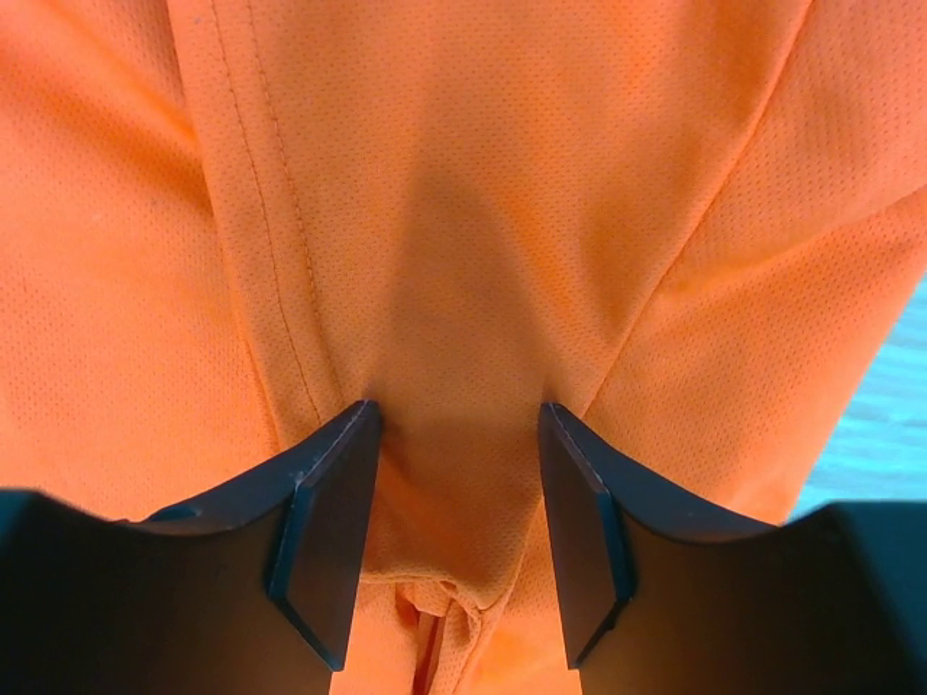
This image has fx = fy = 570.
Query: How much approach distance remains between the fingertips and the orange cloth seen at (458, 213)? Give it in cm.
Result: About 2.6 centimeters.
